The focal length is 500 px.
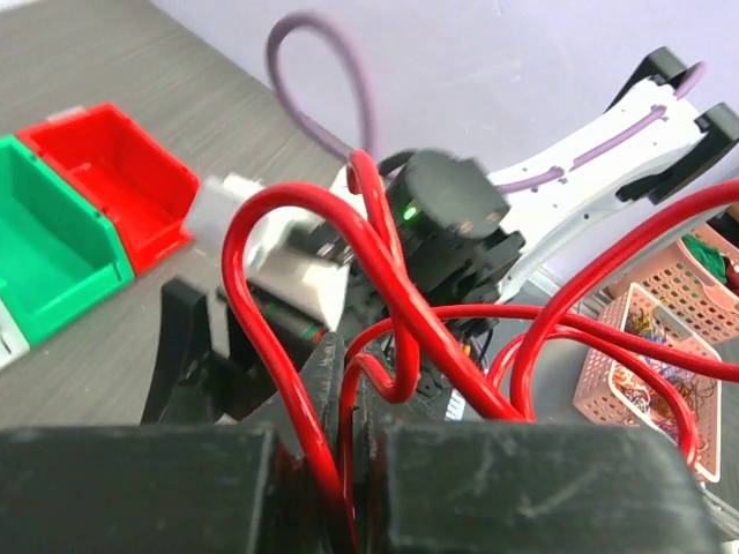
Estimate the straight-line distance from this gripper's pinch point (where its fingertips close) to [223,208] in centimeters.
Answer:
7.3

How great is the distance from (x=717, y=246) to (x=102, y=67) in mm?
1175

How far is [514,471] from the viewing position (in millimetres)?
33

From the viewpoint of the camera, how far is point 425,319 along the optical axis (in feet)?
0.254

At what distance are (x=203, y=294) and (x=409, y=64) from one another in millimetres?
680

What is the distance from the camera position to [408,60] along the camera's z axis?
2.597 ft

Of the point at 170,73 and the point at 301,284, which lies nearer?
the point at 301,284

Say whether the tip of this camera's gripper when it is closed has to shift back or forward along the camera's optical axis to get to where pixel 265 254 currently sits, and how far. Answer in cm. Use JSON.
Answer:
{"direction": "forward", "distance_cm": 2.9}

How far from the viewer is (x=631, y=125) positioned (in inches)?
14.55

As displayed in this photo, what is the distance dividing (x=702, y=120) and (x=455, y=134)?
499 millimetres

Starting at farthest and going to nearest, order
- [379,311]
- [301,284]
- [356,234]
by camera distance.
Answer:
[379,311] → [301,284] → [356,234]

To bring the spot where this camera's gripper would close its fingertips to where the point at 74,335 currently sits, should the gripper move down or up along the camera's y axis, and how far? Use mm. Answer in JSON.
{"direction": "down", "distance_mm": 40}

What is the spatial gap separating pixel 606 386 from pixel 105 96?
82.2 cm

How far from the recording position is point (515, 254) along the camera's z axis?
333mm

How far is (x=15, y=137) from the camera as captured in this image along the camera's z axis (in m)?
0.493

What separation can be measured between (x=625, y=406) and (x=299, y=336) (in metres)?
0.676

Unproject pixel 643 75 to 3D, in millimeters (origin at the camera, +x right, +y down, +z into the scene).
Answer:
(213, -157, 393)

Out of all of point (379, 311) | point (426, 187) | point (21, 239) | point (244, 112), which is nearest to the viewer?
point (426, 187)

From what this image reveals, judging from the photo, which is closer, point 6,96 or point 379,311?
point 379,311

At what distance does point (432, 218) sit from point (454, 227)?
0.037ft

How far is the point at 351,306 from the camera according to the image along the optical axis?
0.265 m

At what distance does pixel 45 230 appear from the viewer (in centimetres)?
53.1

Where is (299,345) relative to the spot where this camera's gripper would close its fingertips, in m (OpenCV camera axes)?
(-0.021, 0.009, 0.054)

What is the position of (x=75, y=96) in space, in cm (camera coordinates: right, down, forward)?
(-39.6, -24.3, 65.4)

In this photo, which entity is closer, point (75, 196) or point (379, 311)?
point (379, 311)

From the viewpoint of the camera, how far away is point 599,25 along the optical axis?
2.237 feet

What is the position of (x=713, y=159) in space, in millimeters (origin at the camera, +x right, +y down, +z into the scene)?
(269, -92, 397)
